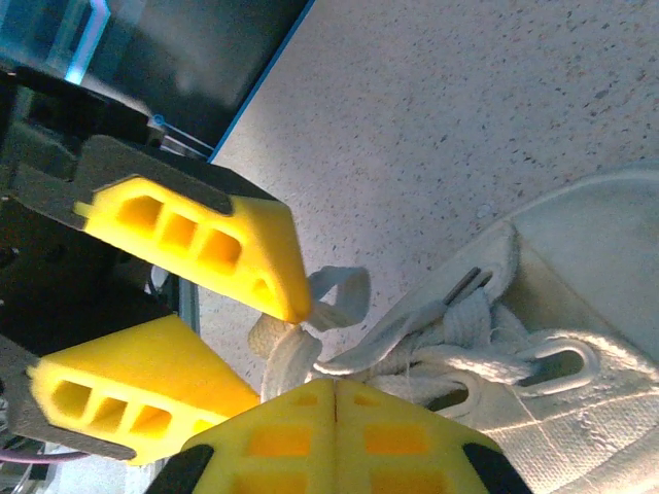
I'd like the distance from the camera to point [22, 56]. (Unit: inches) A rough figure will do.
About 21 in.
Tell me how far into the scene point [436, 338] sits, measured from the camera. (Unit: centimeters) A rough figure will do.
About 13 cm.
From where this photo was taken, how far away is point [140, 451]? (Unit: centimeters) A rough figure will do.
About 12 cm.
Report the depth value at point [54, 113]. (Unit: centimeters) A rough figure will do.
About 12 cm.
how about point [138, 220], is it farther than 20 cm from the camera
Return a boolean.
False
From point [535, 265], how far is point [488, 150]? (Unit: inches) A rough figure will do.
About 4 in.
